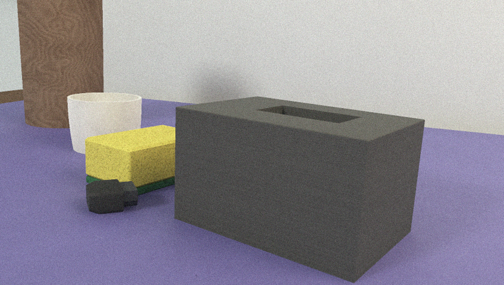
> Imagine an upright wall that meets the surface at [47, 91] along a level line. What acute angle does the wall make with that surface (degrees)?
1 deg
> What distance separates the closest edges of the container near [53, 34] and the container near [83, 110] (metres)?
0.077 metres
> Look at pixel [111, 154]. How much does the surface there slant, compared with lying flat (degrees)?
90 deg
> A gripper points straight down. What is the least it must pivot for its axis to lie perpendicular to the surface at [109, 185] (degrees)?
0 deg
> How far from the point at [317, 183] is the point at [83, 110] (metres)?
0.293 metres
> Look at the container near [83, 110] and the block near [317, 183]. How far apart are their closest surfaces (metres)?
0.157 metres
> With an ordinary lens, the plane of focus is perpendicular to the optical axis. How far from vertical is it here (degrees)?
13 deg
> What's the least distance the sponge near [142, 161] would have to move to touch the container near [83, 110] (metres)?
0.049 metres
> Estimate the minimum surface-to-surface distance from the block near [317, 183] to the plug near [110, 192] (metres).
0.030 metres
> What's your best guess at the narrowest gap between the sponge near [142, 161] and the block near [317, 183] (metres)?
0.052 metres
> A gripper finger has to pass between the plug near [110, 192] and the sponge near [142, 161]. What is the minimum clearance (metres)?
0.004 metres
